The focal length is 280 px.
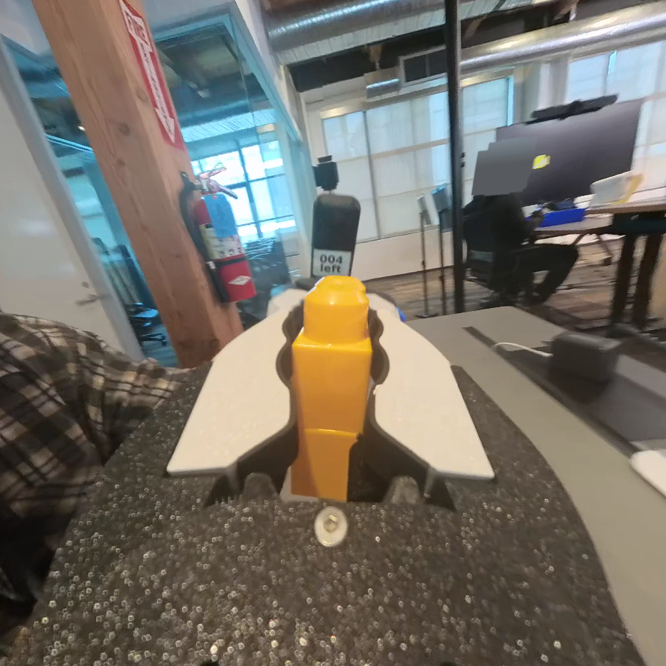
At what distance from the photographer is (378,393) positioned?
8.2 cm

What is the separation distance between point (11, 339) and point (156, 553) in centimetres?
45.6

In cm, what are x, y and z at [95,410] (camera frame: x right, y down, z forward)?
(-32.2, 10.5, 37.8)

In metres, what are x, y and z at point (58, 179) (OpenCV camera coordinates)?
(-1.769, -0.990, 1.798)

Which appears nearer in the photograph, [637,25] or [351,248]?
[351,248]

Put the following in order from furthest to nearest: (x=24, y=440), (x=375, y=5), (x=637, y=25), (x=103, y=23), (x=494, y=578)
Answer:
(x=637, y=25), (x=375, y=5), (x=103, y=23), (x=24, y=440), (x=494, y=578)

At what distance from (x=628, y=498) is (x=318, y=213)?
40.1 centimetres

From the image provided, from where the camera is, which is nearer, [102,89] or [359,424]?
[359,424]

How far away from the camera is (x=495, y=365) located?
525 millimetres

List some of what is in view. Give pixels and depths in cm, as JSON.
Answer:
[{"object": "yellow plastic mega block", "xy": [331, 389], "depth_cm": 11.2}, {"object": "timber column", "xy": [119, 151], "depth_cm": 71.3}, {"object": "wall-mounted fire extinguisher", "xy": [221, 245], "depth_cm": 81.8}]

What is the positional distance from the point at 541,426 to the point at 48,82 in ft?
12.083

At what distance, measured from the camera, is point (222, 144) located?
4.167m

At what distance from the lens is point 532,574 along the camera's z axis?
0.145 ft

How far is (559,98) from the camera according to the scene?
405.3 centimetres

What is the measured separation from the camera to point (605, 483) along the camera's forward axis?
11.24 inches

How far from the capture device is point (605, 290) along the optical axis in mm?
2893

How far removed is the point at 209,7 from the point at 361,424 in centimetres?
264.3

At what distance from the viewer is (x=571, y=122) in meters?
3.366
